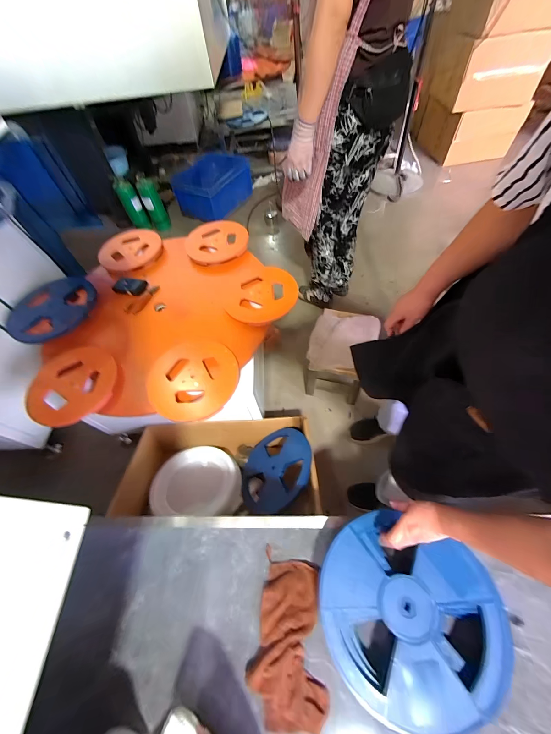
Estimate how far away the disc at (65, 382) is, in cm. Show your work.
Edges: (29, 387), (114, 387)
True size: about 26.5 cm
Size in pixels = 114 - 29 = 85 px
Focal length: about 270 px
Distance from the camera = focal length * true size / size in pixels = 270 * 26.5 / 85 = 84.2 cm
